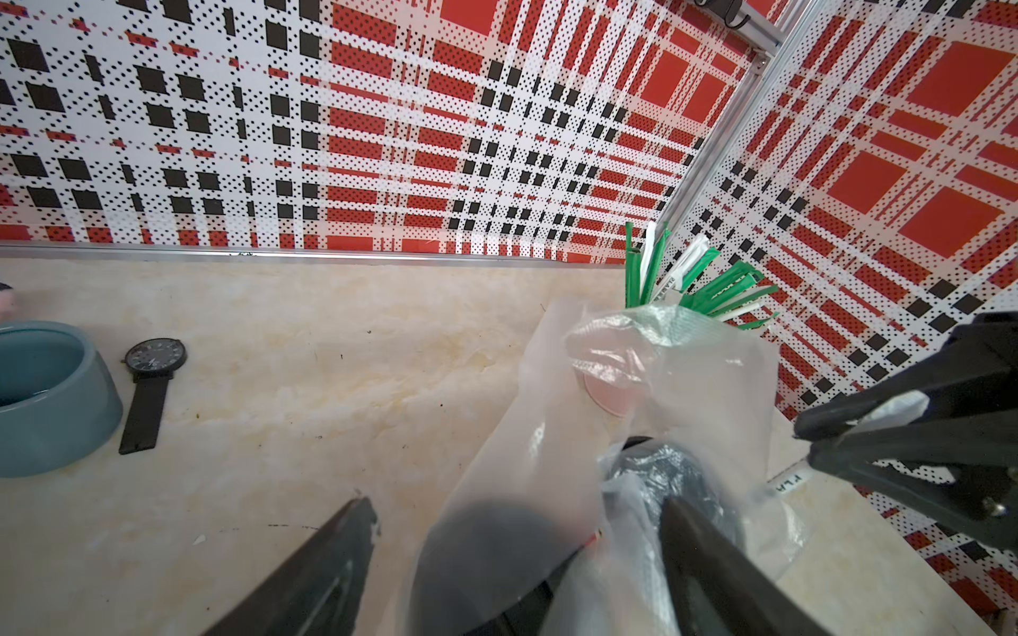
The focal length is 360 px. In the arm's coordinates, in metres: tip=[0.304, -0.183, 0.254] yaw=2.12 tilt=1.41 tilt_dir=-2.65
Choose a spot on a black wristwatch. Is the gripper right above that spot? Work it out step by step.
Black wristwatch: at (157, 356)
Going straight down, the gripper lands: below the image
Error right in the image ≈ -0.272 m
Error up in the image ≈ 0.199 m
Image right, in the arm's axes = (cos(yaw), sin(yaw)) = (cos(2.12), sin(2.12)) = (-0.522, 0.853)
Image up, in the arm's axes = (-sin(yaw), cos(yaw)) = (-0.853, -0.522)
Move = error right × image right + error up × image up = -0.272 × (-0.522, 0.853) + 0.199 × (-0.853, -0.522) = (-0.028, -0.336) m
Goal = tip + move = (0.304, -0.183) + (-0.028, -0.336) = (0.276, -0.519) m
Distance to move = √((-0.028)² + (-0.336)²) = 0.337 m
Lined up (within 0.02 m)? 0.337 ≥ 0.02, so no
